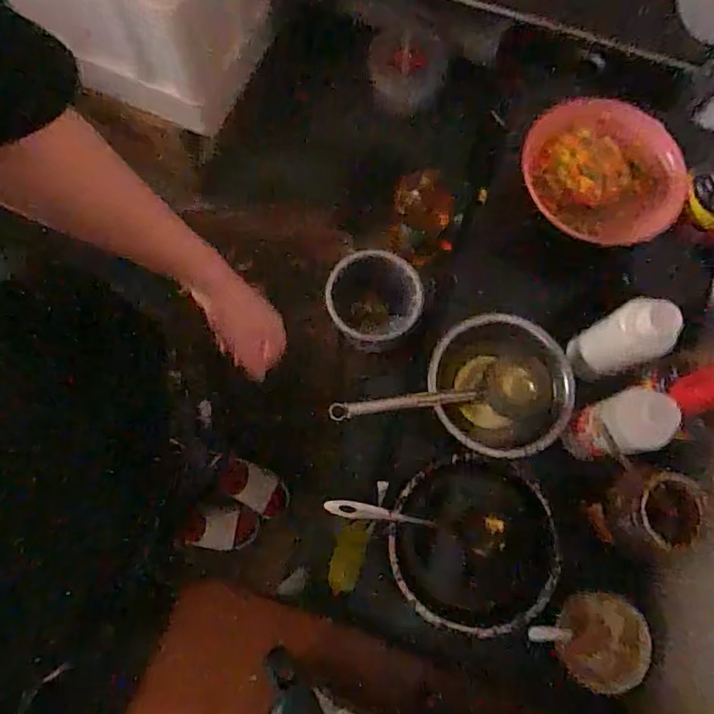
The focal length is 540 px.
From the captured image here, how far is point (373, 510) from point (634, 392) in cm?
35.3

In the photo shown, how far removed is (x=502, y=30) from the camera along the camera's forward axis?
1.145 m

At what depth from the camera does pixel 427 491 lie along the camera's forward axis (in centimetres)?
75.8

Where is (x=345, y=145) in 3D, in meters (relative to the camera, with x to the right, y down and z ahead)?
(-0.029, -0.511, 1.298)

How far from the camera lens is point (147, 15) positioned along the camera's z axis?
1.042 metres

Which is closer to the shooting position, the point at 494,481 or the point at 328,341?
the point at 494,481

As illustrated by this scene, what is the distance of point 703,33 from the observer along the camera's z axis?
1.017 meters

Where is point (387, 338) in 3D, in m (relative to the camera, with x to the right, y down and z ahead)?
(0.076, -0.046, 1.315)

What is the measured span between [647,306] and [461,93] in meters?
0.827

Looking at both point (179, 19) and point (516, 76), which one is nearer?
point (179, 19)

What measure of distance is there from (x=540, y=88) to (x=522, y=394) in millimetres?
839

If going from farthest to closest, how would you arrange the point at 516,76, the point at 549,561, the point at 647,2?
the point at 516,76, the point at 647,2, the point at 549,561

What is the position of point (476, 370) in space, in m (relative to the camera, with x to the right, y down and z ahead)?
(0.173, 0.020, 0.776)

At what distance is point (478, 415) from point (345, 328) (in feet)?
2.013

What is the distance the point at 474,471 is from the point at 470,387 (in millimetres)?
117

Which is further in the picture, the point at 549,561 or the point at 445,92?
the point at 445,92

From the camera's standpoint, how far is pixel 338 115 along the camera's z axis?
1.296 metres

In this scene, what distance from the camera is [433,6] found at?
1.141m

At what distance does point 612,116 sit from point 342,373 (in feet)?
2.408

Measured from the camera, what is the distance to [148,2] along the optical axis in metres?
1.007

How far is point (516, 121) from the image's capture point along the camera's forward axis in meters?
1.296

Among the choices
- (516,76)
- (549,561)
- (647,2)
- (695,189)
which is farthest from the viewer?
(516,76)

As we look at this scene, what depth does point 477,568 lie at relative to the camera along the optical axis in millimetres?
726
